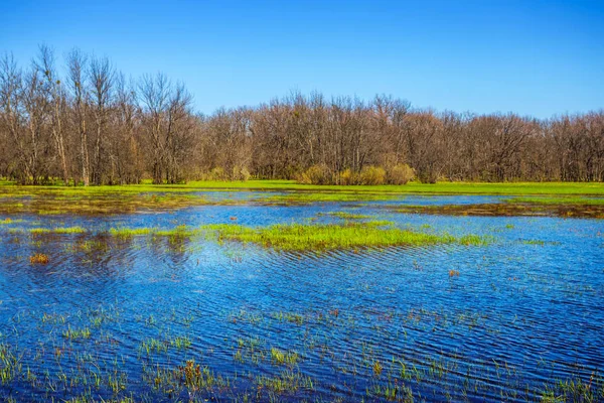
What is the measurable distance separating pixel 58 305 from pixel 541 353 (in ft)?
36.0

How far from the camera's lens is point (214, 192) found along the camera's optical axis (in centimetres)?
6519

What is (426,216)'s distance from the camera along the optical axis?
3581 cm

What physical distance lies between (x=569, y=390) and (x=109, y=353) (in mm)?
7967

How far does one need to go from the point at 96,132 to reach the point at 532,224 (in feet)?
206

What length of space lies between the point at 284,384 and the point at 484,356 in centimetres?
389

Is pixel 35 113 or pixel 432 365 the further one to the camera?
pixel 35 113

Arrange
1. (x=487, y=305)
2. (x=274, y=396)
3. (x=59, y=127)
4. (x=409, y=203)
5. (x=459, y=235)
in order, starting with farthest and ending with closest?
(x=59, y=127)
(x=409, y=203)
(x=459, y=235)
(x=487, y=305)
(x=274, y=396)

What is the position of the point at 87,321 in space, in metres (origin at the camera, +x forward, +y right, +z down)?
(11.77, -4.78, 2.67)

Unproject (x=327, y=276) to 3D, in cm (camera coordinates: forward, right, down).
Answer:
(1672, 81, 237)

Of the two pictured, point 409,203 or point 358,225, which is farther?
point 409,203

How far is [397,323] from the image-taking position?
11.8 m

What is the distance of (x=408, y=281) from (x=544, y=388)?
7587mm

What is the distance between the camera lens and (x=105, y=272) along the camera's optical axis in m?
17.2

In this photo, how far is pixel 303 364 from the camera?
9.42 m

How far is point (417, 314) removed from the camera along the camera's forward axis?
1246 cm

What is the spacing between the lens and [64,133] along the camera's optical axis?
78.9 metres

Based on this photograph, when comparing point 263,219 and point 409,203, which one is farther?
point 409,203

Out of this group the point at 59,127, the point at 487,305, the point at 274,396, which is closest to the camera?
the point at 274,396

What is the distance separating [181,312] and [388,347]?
5.15m

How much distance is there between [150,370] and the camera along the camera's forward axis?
9133 mm

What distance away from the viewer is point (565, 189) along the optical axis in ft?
229

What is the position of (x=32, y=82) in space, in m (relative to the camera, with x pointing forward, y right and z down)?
(78.88, -40.14, -17.78)
